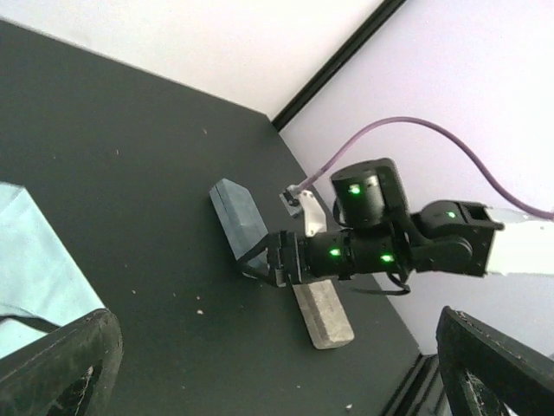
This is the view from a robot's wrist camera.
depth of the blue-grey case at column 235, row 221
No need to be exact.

50cm

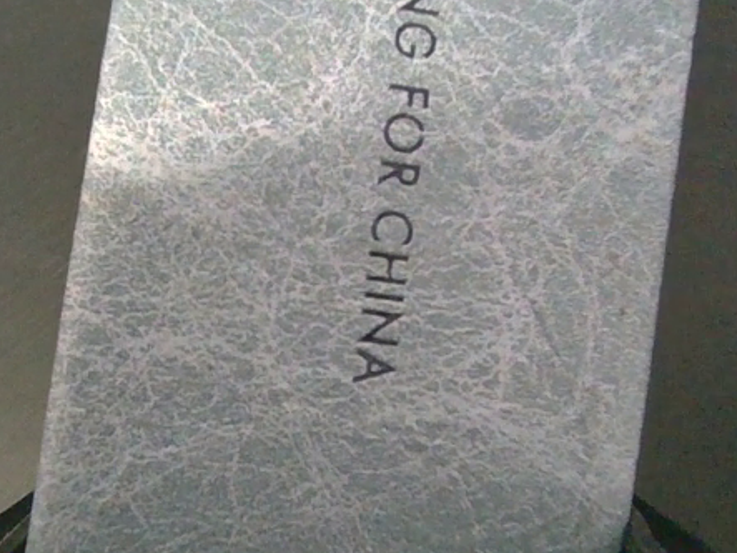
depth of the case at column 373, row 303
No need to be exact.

7cm

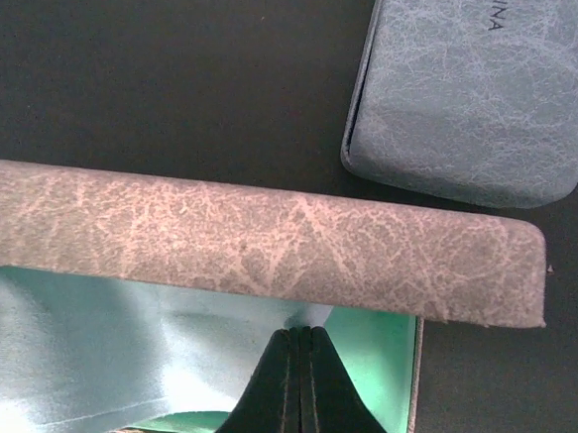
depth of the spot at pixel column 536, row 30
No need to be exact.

11cm

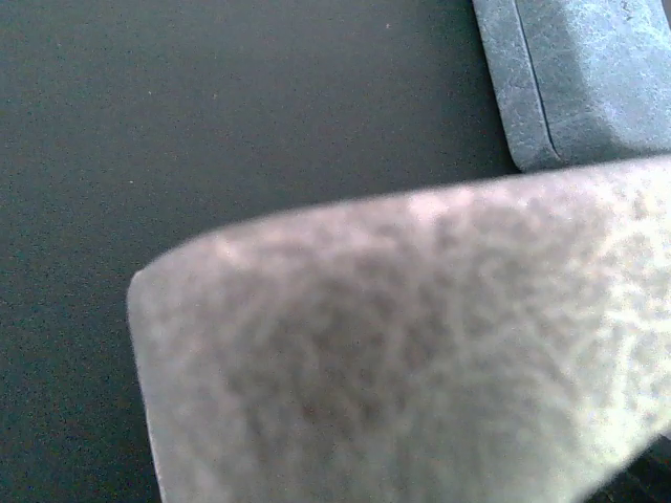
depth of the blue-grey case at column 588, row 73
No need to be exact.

12cm

